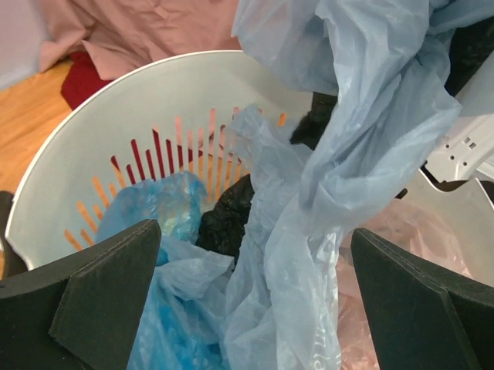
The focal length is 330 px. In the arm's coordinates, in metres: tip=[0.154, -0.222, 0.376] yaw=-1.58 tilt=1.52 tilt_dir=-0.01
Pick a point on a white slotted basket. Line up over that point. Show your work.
White slotted basket: pixel (121, 142)
Where the gripper would land: (228, 320)
Gap right in the image ≈ -0.111 m
Gap up in the image ≈ 0.141 m
Image right, in the arm's axes = (cos(yaw), sin(yaw)) = (cos(-1.58), sin(-1.58)) = (-0.009, -1.000)
Image up, in the arm's axes = (-sin(yaw), cos(yaw)) = (1.000, -0.009)
Move = gap right · image right + gap up · image up = -0.111 · (-0.009, -1.000) + 0.141 · (1.000, -0.009) = (0.142, 0.110) m
New position = tip + move = (0.154, -0.222) + (0.142, 0.110) = (0.296, -0.112) m
Length of the move = √(0.142² + 0.110²) = 0.180 m
Lined up to begin with (within 0.02 m)? 0.180 ≥ 0.02, so no
